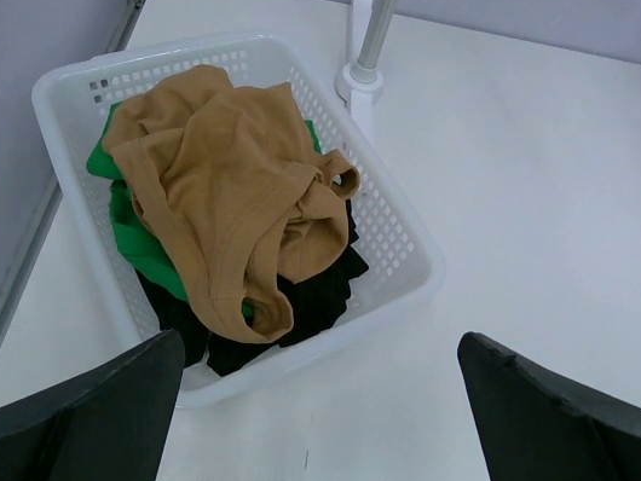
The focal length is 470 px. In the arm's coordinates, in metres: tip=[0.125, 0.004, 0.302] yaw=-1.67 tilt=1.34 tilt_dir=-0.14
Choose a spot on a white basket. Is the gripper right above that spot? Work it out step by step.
White basket: at (73, 97)
Going straight down, the gripper lands at: (275, 452)
Error right in the picture ≈ -0.214 m
Error up in the picture ≈ 0.298 m
Picture right, in the arm's axes = (cos(yaw), sin(yaw)) = (cos(-1.67), sin(-1.67)) = (-0.099, -0.995)
Picture up, in the arm's axes = (-sin(yaw), cos(yaw)) = (0.995, -0.099)
Move = error right × picture right + error up × picture up = -0.214 × (-0.099, -0.995) + 0.298 × (0.995, -0.099) = (0.318, 0.183) m
Goal = tip + move = (0.125, 0.004) + (0.318, 0.183) = (0.443, 0.187) m
Length of the move = √(0.318² + 0.183²) = 0.367 m
Lined up (within 0.02 m)? 0.367 ≥ 0.02, so no
